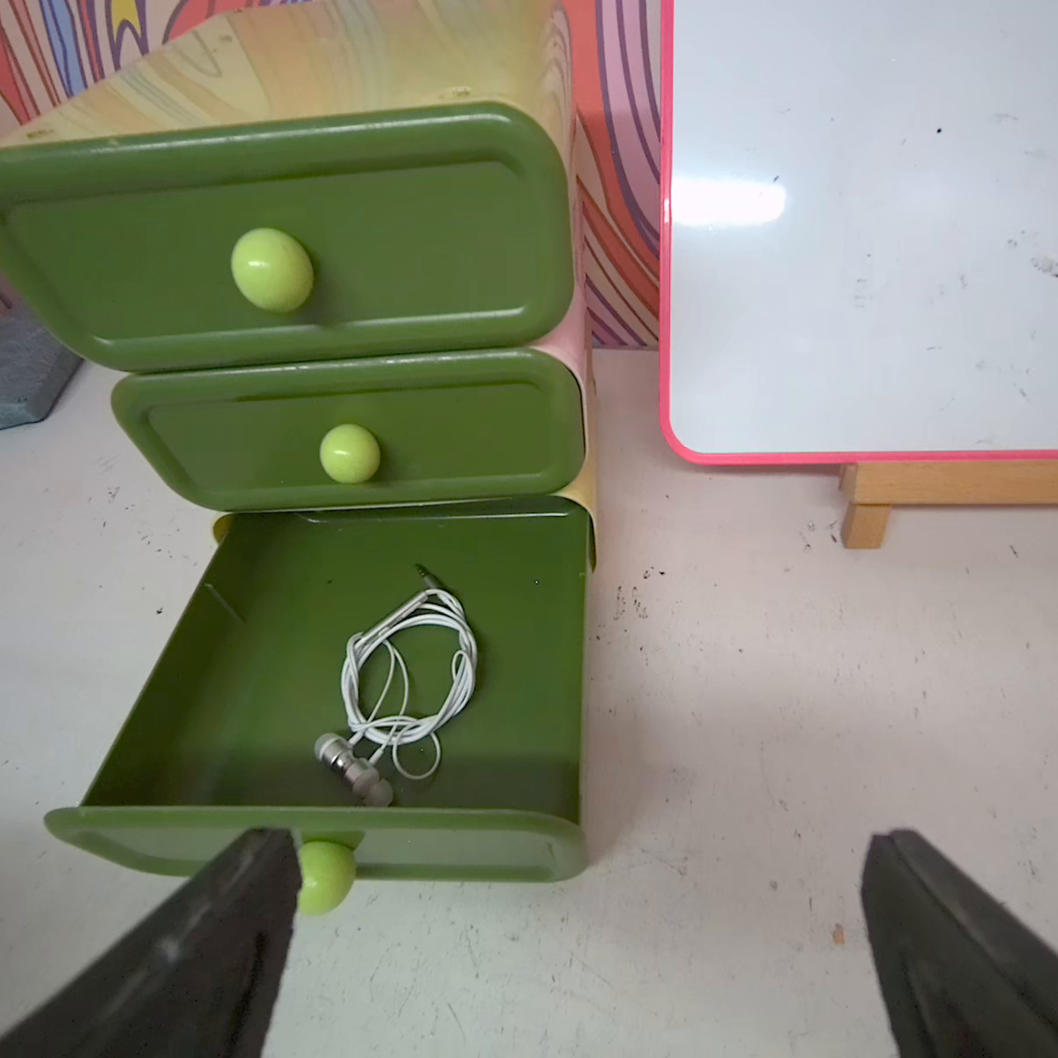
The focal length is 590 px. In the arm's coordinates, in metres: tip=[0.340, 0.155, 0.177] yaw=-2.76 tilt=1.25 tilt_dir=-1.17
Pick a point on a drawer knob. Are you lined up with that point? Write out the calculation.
Drawer knob: at (325, 874)
Spot straight below the gripper: (619, 1034)
Gap right in the image ≈ -0.107 m
Gap up in the image ≈ 0.039 m
Image right, in the arm's axes = (cos(yaw), sin(yaw)) = (cos(-2.76), sin(-2.76)) = (-0.928, -0.372)
Image up, in the arm's axes = (-sin(yaw), cos(yaw)) = (0.372, -0.928)
Move = gap right * image right + gap up * image up = -0.107 * (-0.928, -0.372) + 0.039 * (0.372, -0.928) = (0.114, 0.004) m
Goal = tip + move = (0.340, 0.155) + (0.114, 0.004) = (0.454, 0.159) m
Length of the move = sqrt(0.114^2 + 0.004^2) = 0.114 m
Lined up (within 0.02 m)? 0.114 >= 0.02, so no
